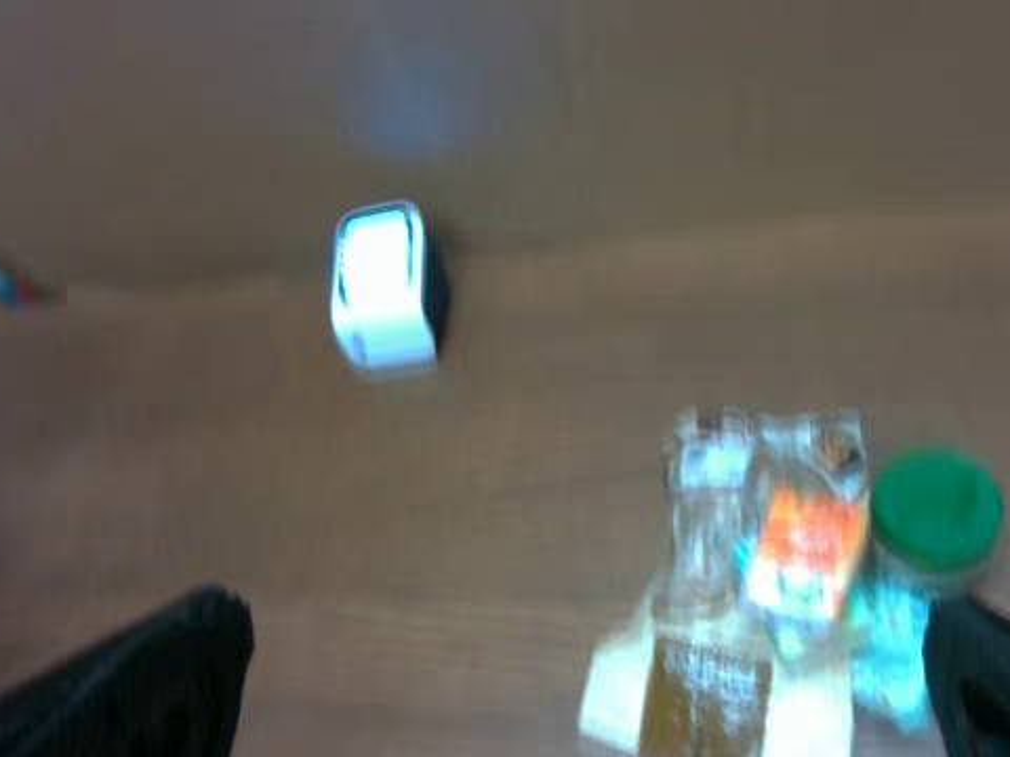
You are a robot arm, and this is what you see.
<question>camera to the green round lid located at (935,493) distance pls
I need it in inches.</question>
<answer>~14.4 inches</answer>
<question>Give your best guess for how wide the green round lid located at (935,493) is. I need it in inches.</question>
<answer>~2.5 inches</answer>
